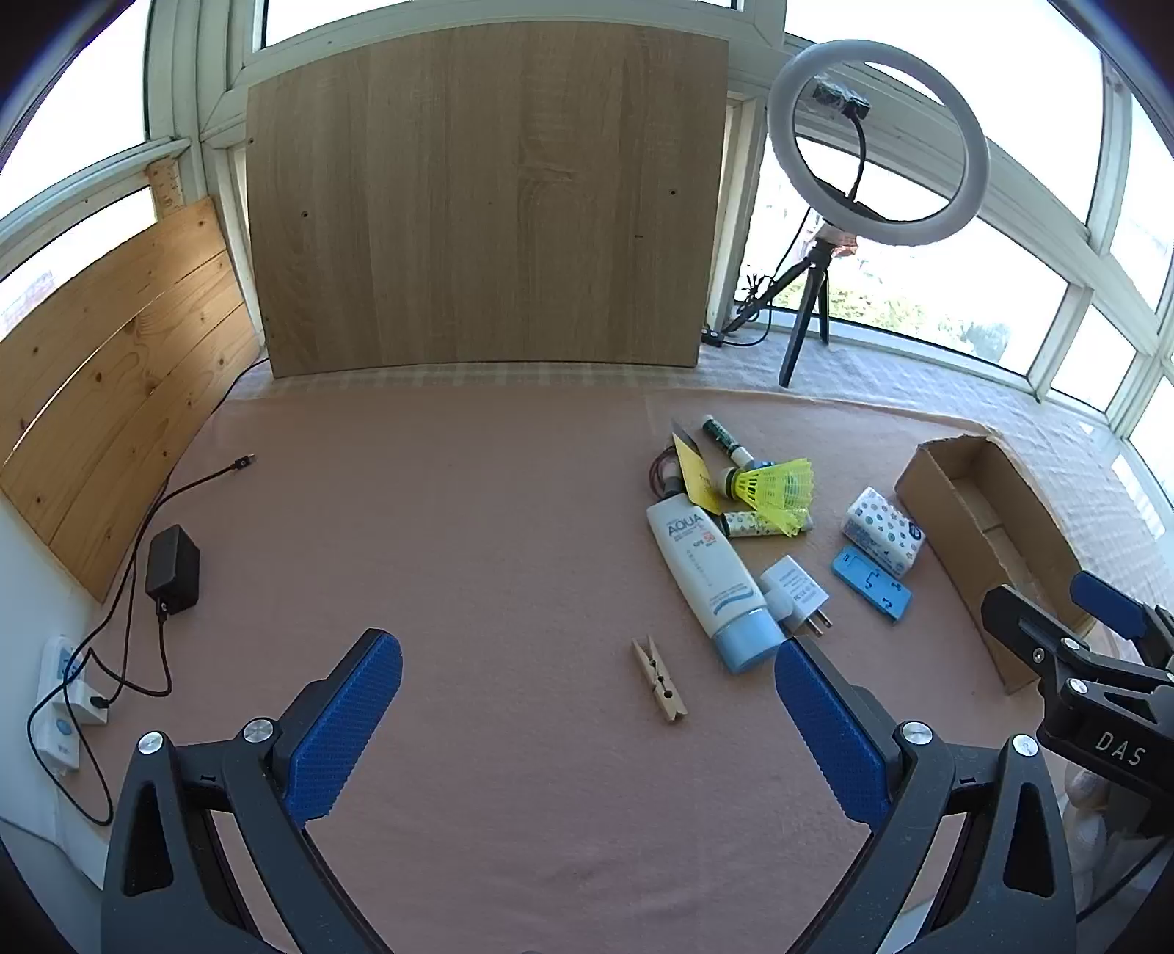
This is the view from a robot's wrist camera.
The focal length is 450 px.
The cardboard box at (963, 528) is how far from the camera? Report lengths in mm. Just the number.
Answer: 304
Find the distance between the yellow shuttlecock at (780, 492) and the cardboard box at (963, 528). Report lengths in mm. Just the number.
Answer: 191
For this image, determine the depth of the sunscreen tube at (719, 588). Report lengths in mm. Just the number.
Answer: 288
